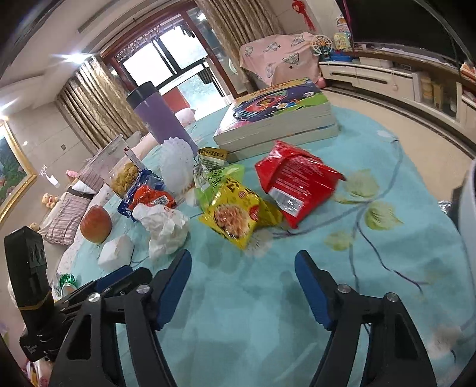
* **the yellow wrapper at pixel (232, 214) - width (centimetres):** 4.2
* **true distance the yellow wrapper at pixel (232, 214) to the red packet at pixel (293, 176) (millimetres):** 60
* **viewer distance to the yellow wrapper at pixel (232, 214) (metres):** 0.146
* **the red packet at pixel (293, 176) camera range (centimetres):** 14.8
